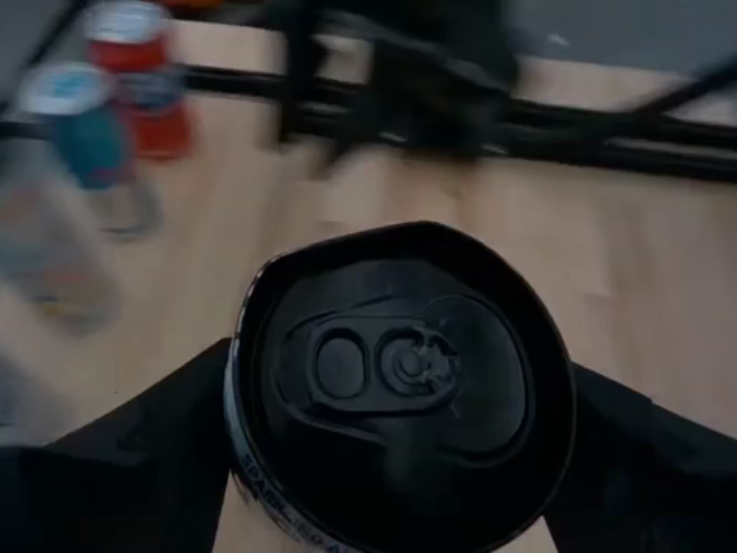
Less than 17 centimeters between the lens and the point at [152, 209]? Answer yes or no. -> No
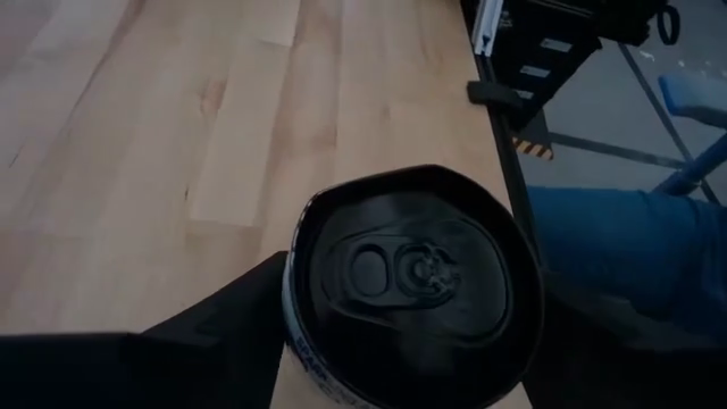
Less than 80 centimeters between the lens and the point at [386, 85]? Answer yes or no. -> Yes
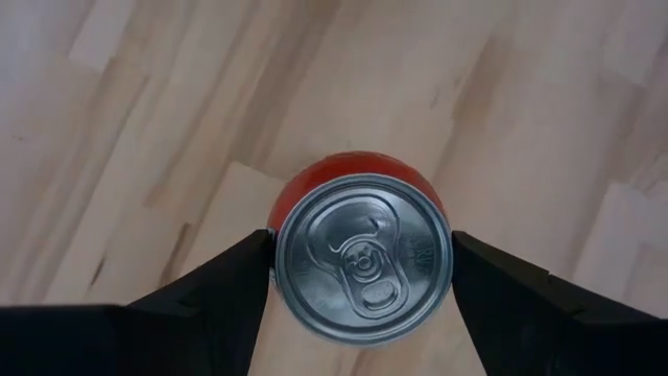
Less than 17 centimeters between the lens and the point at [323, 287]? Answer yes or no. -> Yes
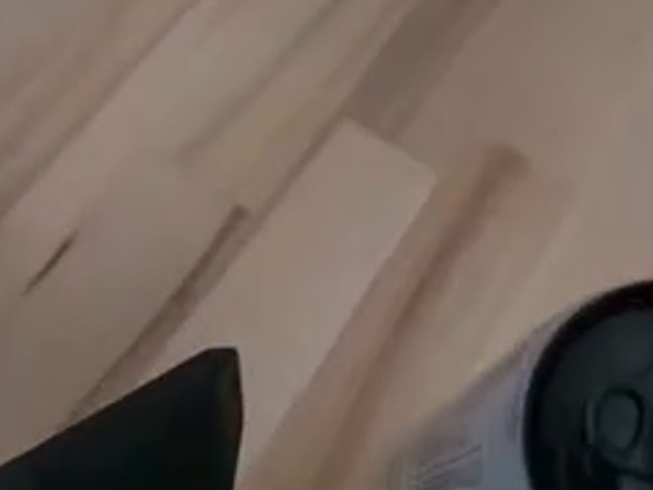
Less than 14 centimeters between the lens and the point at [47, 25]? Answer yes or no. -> No
